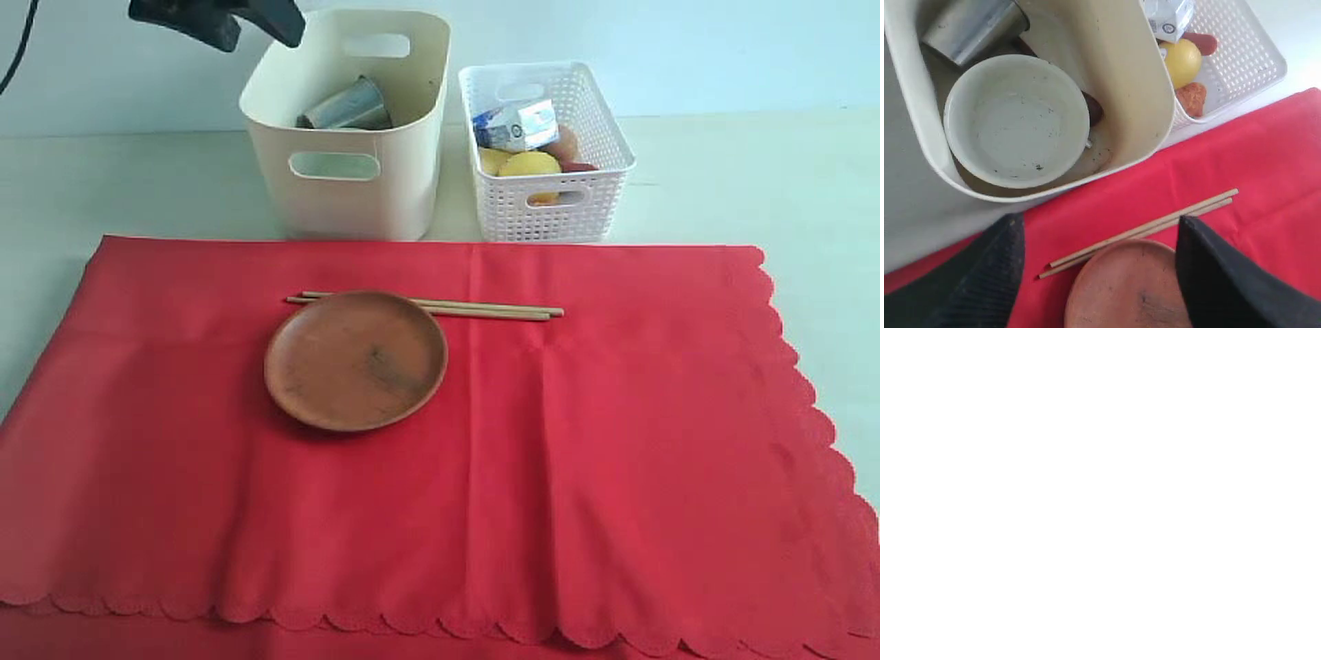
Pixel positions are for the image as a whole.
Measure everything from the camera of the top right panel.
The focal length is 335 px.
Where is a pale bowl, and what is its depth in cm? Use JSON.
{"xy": [1017, 119], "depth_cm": 35.5}
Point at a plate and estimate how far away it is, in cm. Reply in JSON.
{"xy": [1130, 290], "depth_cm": 35.1}
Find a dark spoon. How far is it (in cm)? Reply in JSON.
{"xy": [1094, 110], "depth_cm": 37.0}
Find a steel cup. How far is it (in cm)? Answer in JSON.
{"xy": [973, 28], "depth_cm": 30.9}
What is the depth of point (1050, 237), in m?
0.34
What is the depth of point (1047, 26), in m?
0.40
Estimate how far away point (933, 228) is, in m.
0.32
